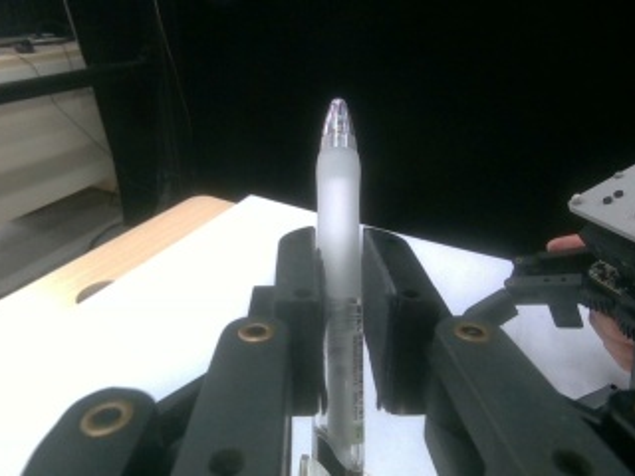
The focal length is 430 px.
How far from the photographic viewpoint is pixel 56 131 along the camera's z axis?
1445 mm

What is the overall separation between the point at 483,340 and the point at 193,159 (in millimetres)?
1397

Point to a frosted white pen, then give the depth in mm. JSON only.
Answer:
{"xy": [340, 189], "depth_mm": 93}

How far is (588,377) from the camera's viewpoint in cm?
34.8

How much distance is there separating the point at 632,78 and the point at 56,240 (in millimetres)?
1872

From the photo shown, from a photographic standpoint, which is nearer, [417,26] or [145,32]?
[417,26]

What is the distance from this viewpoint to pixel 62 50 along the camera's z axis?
1412mm

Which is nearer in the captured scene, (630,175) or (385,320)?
(385,320)

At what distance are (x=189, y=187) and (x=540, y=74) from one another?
3.512 ft

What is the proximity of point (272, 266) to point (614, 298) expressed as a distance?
0.987ft

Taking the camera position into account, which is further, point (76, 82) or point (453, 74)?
point (76, 82)

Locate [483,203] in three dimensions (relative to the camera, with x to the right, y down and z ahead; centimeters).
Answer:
(34.4, -7.2, 91.3)

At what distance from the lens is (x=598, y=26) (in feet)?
2.343

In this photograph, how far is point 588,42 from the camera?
72.8 centimetres

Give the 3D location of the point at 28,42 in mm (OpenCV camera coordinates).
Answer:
(-1027, -696, 1464)

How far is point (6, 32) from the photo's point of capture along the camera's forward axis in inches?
59.91

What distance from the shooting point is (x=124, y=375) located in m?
0.328

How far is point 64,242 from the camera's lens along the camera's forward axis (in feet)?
5.532
